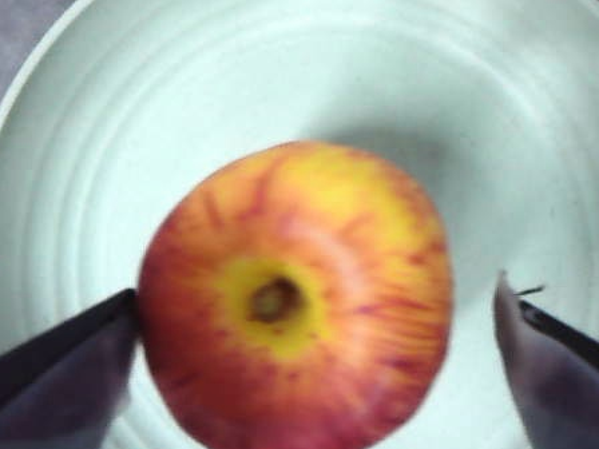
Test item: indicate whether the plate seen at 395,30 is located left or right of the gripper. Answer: right
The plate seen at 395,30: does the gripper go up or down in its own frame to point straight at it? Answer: up
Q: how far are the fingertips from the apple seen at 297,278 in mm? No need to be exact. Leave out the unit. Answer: 26
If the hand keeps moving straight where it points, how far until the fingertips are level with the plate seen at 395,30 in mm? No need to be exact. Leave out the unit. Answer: 70
